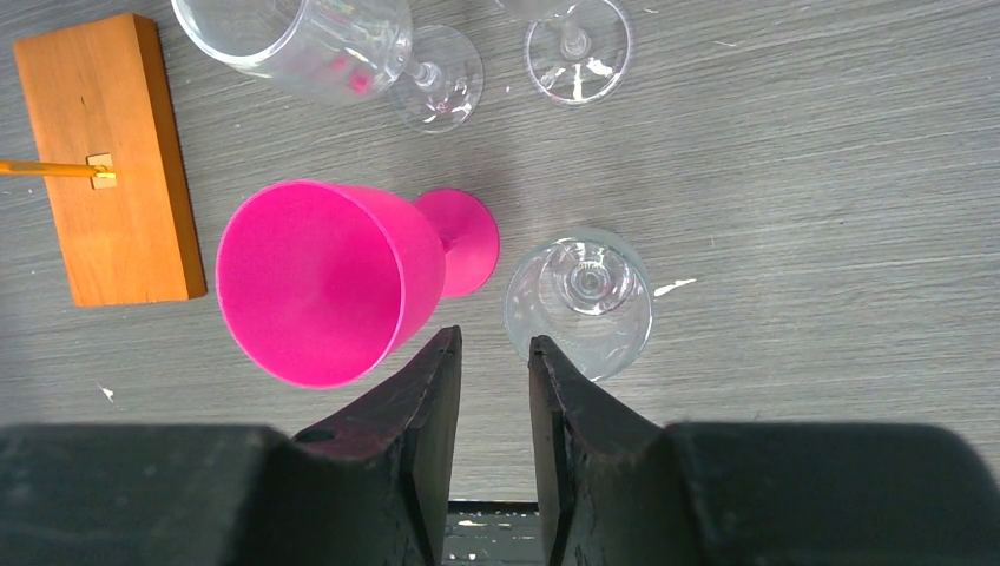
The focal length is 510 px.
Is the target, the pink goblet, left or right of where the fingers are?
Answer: left
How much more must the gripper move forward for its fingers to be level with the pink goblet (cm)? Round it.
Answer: 9
